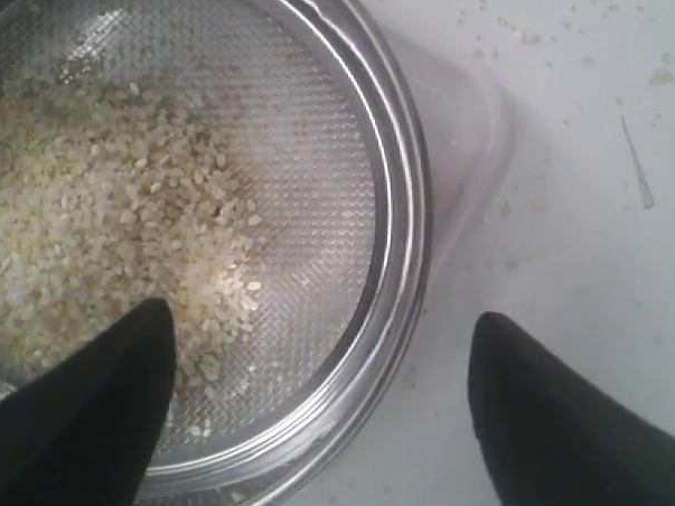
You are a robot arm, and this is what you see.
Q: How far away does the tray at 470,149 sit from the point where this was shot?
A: 21.6 cm
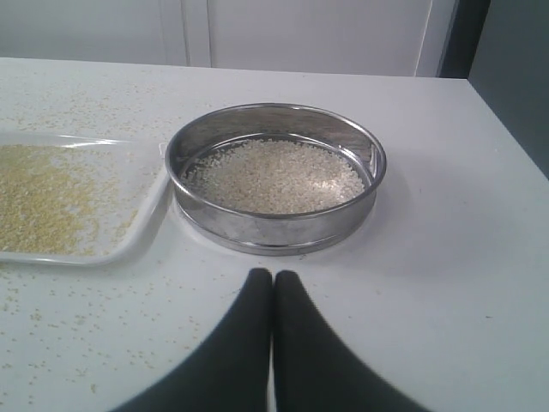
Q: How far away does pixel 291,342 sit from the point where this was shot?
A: 8.0 cm
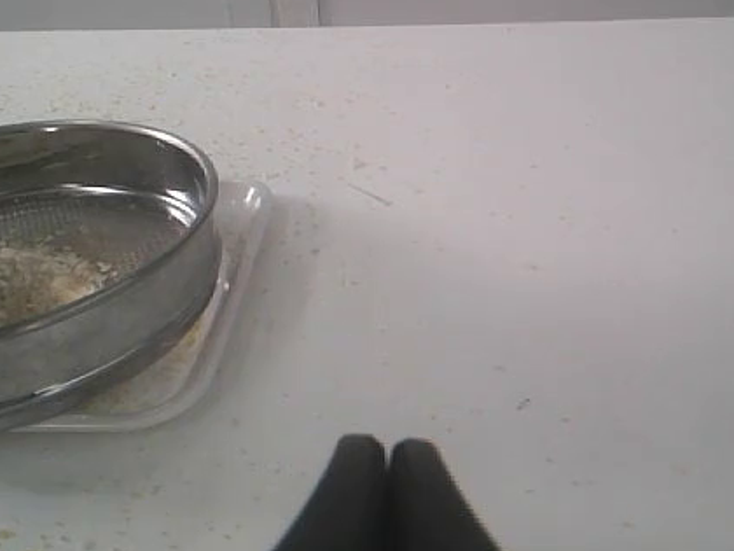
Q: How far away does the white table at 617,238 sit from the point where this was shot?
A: 44.6 cm
